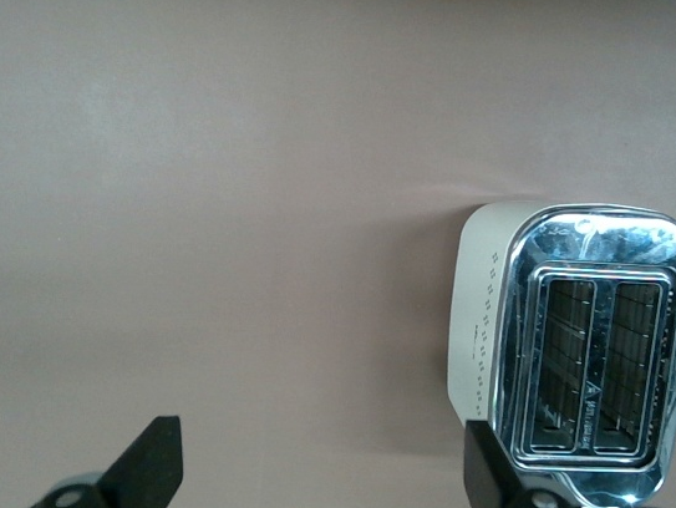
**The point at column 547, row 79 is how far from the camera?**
Approximately 51.2 cm

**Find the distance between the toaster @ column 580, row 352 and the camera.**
Approximately 37.5 cm

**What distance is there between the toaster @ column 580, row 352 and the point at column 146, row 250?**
Approximately 44.3 cm

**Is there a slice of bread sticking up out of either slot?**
No, both slots look empty.

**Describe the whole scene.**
A white and chrome toaster with two slots sits at the right side of a plain, greyish-beige surface. Two dark gripper fingers reach in from the bottom edge, one at the left and one in front of the toaster. The rest of the surface is bare, with a soft shadow beside the toaster.

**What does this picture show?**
It shows a two-slot toaster with a white side and a shiny metal top on a plain surface, with dark gripper fingers at the bottom edge.

